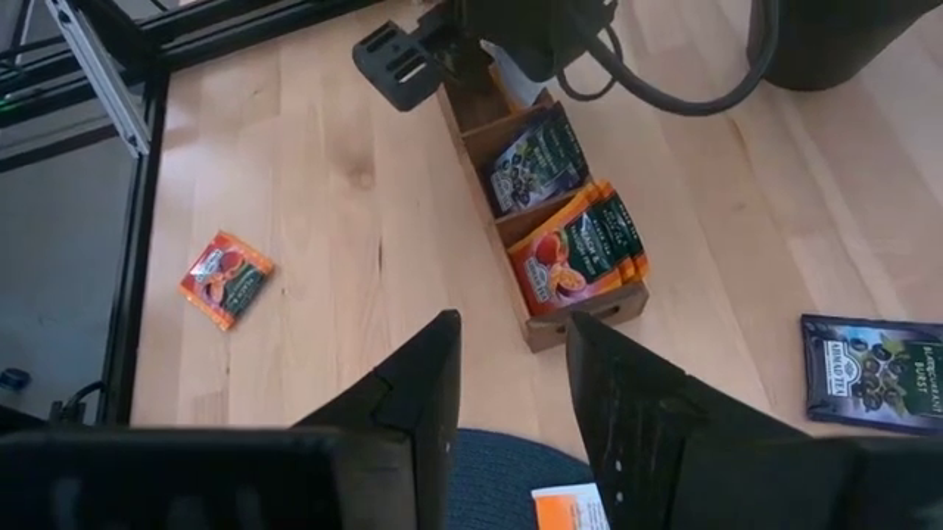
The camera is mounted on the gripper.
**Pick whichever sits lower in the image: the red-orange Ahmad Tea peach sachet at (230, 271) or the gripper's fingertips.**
The gripper's fingertips

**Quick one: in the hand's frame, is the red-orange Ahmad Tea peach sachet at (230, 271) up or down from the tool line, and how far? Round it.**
Down 10 centimeters

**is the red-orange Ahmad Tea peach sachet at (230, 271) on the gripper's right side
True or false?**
False

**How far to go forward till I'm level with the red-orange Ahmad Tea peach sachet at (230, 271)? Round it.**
29 centimeters

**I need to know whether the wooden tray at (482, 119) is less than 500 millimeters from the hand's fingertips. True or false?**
True

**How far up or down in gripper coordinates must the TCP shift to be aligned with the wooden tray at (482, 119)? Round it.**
Up 3 centimeters

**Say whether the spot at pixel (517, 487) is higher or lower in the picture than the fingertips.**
Lower

